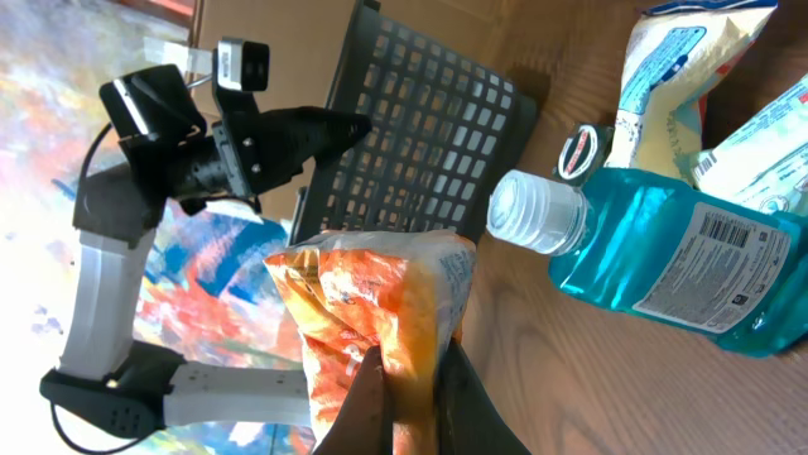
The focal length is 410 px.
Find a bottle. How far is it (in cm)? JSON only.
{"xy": [672, 257], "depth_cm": 18.1}
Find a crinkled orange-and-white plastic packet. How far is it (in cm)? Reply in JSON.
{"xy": [374, 286], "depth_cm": 8.3}
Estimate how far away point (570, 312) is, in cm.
38.5
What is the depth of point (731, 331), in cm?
20.4
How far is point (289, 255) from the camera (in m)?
0.102
